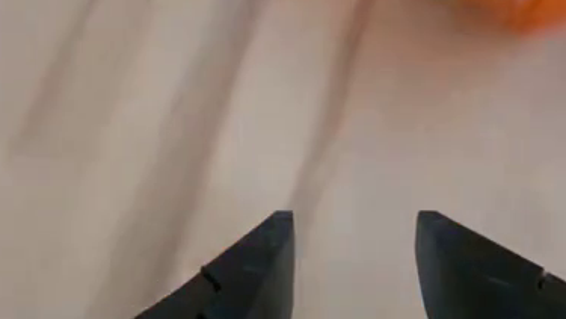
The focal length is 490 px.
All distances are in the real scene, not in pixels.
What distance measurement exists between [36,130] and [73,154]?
18 millimetres

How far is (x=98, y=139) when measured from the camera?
0.20 metres

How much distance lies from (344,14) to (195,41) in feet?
0.23

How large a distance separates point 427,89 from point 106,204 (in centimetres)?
14.9

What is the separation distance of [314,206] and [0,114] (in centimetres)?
13.3

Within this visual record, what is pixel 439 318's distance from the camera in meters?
0.09

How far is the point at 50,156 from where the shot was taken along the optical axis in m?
0.20

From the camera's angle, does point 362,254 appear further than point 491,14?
No

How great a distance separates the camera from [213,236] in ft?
0.66

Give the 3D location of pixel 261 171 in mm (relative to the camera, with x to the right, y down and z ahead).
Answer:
(-9, 5, 207)

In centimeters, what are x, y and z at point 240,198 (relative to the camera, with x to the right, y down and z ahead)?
(-1.7, 1.6, 20.4)

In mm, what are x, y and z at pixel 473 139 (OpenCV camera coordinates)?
(88, -9, 221)

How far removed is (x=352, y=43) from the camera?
0.735 ft

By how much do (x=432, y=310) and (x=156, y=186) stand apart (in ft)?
0.45

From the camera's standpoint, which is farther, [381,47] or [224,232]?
[381,47]

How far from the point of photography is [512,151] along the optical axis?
0.22 meters

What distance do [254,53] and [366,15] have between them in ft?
0.19

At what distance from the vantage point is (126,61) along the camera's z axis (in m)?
0.21

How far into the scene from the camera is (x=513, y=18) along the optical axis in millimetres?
228

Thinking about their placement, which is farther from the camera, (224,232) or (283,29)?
(283,29)

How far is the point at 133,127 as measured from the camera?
20.6 cm
